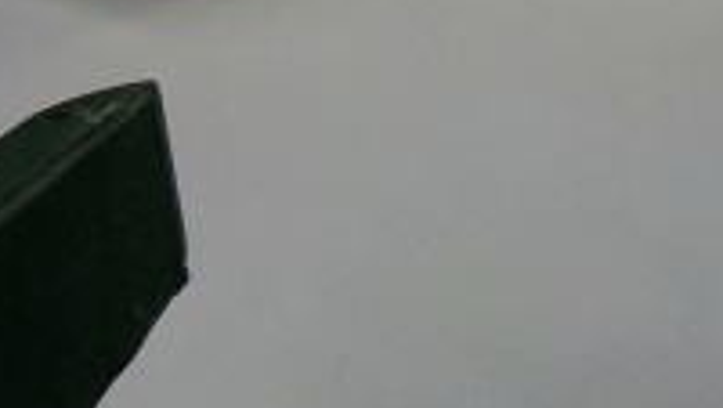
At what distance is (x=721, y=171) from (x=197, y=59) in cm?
18.7

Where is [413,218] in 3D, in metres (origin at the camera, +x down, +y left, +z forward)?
(0.004, -0.015, 0.214)

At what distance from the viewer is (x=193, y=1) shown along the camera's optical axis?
337 mm

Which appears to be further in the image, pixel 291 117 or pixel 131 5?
pixel 131 5

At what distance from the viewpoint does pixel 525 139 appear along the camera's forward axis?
0.772 ft

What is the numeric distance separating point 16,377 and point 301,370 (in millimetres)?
113

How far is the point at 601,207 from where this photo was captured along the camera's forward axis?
0.206 m

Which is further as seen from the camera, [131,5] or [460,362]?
[131,5]

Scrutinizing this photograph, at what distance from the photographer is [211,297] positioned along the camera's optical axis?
0.201 m

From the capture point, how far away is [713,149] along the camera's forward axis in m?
0.219

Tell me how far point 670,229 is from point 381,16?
15.8 centimetres

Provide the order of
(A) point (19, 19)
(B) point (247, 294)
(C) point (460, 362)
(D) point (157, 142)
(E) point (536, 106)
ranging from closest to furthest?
(D) point (157, 142) → (C) point (460, 362) → (B) point (247, 294) → (E) point (536, 106) → (A) point (19, 19)

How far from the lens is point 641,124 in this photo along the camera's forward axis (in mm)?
234

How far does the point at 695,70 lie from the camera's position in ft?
0.832

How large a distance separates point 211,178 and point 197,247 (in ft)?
0.096

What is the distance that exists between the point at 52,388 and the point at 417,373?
109 millimetres

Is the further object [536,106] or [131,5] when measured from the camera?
[131,5]

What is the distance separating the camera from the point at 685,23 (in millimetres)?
280

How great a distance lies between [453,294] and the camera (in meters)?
0.191

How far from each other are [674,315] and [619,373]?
0.85 inches

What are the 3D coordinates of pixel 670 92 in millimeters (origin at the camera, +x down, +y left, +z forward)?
(-36, -102, 245)

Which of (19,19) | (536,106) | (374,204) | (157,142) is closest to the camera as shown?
(157,142)

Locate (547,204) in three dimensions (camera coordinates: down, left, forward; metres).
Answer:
(0.000, -0.051, 0.211)
